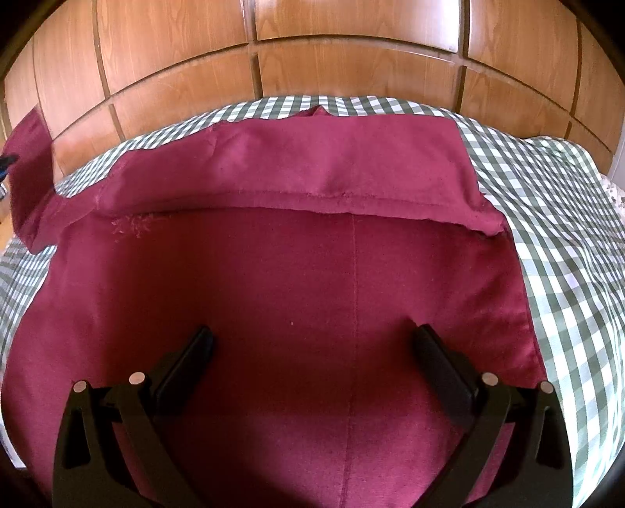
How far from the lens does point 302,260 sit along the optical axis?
0.122 metres

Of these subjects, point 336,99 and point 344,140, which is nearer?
point 344,140

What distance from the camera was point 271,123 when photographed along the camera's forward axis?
198 millimetres

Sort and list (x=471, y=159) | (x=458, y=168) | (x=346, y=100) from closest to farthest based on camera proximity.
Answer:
(x=458, y=168), (x=471, y=159), (x=346, y=100)

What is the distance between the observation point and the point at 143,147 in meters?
0.333

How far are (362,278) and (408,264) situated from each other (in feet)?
0.087

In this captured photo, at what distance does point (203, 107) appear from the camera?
0.391 m

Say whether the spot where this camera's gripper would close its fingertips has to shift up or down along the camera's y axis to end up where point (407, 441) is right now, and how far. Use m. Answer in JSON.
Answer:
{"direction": "down", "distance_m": 0.035}

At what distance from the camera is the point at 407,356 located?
3.62 inches

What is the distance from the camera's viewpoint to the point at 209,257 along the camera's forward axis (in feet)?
0.423

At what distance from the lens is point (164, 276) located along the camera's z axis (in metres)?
0.126

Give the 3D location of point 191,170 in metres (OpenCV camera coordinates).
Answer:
(-0.101, -0.079, 0.177)

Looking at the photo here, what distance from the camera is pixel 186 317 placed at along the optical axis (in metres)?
0.110

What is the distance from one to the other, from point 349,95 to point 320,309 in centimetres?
43.1

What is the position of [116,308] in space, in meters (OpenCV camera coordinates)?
(-0.123, 0.030, 0.115)

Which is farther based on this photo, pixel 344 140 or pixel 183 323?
pixel 344 140

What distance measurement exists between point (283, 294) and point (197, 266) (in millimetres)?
55

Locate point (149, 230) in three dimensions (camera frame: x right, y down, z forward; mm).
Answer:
(-122, -24, 152)

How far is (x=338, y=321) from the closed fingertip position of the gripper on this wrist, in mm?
31

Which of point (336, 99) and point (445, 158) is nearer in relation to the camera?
point (445, 158)

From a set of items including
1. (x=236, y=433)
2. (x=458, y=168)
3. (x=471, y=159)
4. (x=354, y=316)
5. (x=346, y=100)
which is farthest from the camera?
(x=346, y=100)

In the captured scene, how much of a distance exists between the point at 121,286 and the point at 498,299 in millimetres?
230

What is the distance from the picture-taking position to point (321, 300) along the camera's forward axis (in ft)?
0.357

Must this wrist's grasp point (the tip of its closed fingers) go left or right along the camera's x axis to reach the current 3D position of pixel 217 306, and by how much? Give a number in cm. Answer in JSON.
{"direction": "left", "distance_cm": 4.7}

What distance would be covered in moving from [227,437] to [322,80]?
0.495 m

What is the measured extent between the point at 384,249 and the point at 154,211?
0.178 meters

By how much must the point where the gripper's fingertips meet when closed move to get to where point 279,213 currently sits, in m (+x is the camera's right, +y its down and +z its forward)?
(-0.020, -0.066, 0.014)
